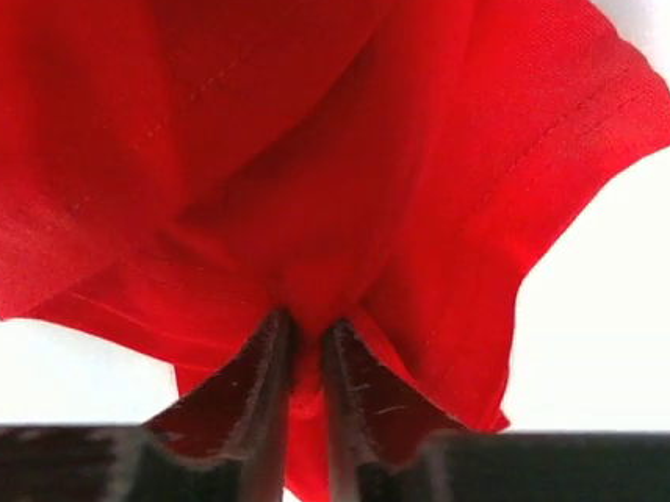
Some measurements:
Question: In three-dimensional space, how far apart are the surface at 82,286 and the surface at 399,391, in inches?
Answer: ~3.4 in

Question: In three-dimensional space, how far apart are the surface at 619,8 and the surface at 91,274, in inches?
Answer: ~5.0 in

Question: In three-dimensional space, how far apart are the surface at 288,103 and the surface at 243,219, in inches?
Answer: ~1.0 in

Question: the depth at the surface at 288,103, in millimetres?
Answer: ~122 mm

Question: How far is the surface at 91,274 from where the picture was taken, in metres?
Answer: ~0.139 m

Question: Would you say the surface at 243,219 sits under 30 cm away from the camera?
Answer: Yes

